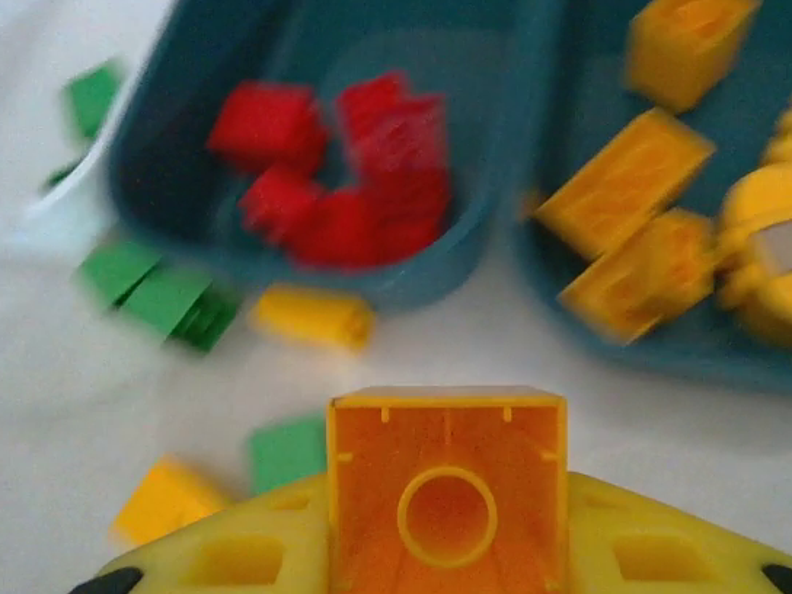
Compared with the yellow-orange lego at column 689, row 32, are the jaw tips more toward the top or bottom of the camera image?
bottom
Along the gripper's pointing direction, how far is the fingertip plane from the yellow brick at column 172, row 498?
approximately 86 millimetres
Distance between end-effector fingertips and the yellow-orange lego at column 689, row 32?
approximately 221 millimetres
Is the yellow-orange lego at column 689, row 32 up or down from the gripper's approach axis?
up
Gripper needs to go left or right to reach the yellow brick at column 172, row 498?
left
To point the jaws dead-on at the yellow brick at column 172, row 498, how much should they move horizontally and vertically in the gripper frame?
101 millimetres left and 90 millimetres down
